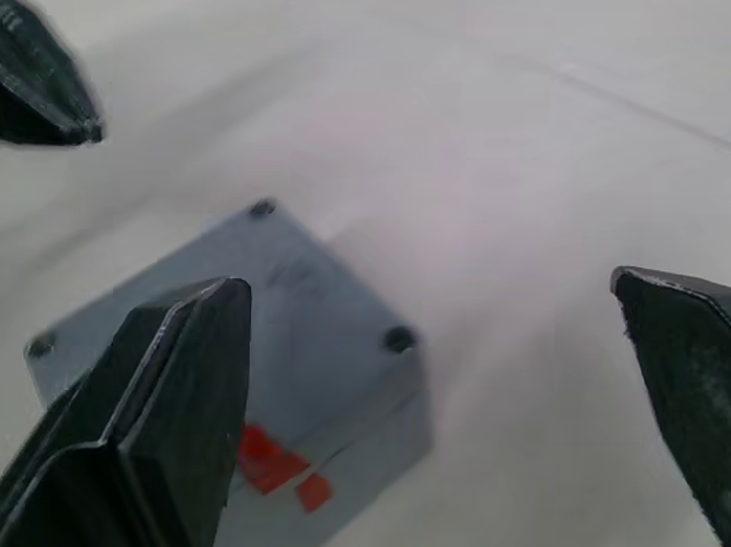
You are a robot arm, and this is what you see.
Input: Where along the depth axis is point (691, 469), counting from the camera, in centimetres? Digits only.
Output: 7.5
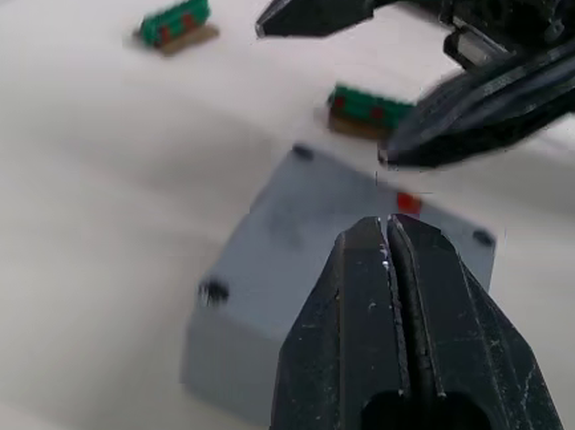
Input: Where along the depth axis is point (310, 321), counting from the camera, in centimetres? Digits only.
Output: 6.8
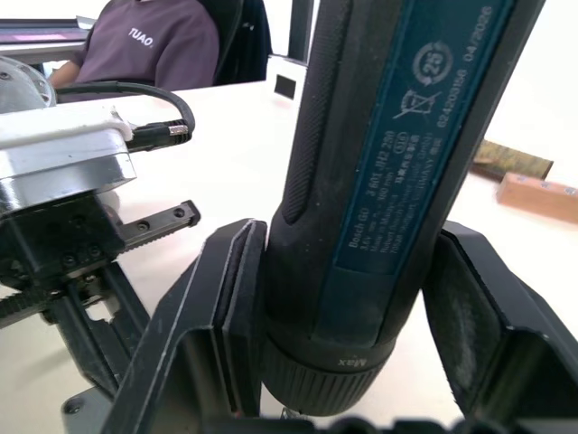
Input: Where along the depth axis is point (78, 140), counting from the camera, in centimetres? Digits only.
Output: 11.0
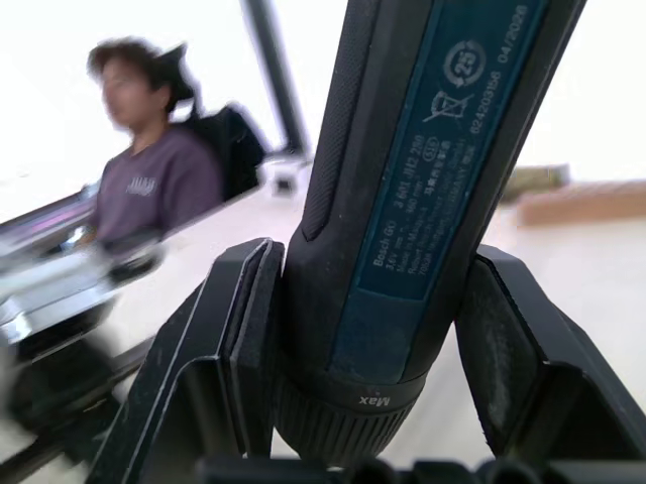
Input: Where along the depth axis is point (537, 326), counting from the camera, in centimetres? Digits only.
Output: 6.1
